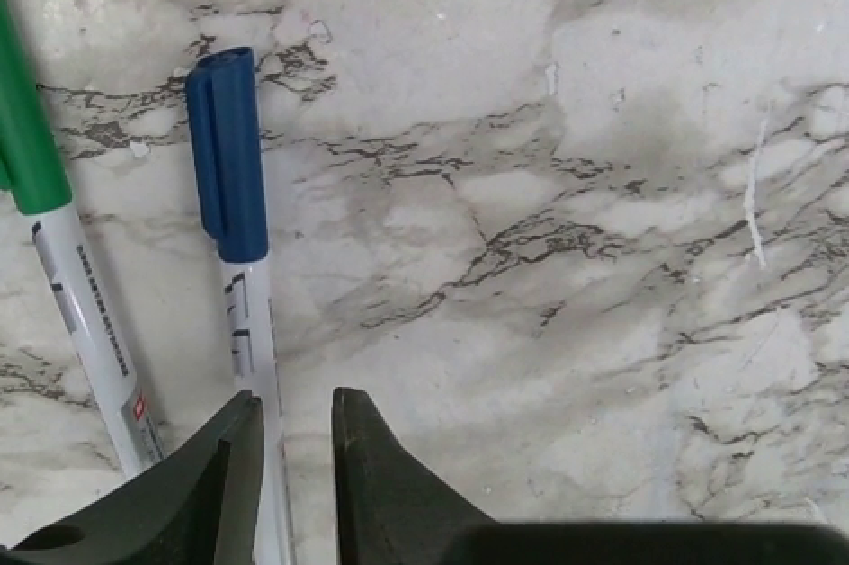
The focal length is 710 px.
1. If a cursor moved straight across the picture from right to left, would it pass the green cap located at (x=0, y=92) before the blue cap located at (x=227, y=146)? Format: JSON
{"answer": "no"}
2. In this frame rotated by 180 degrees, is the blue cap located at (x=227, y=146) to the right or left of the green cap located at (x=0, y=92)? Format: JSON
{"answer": "left"}
